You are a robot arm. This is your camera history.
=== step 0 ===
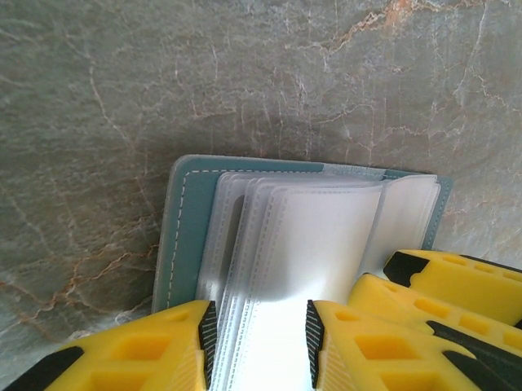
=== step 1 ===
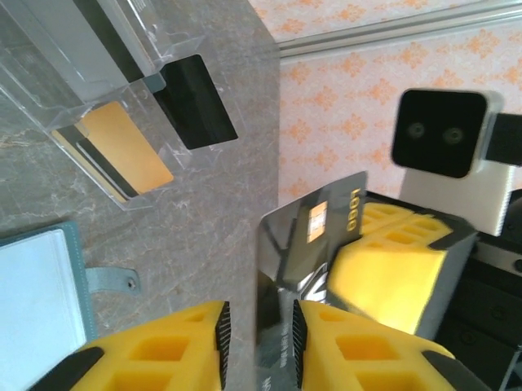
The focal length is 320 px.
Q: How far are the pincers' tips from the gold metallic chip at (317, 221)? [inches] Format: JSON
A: {"result_in": 1.3}
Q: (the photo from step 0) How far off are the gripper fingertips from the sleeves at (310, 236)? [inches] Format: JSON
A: {"result_in": 1.2}
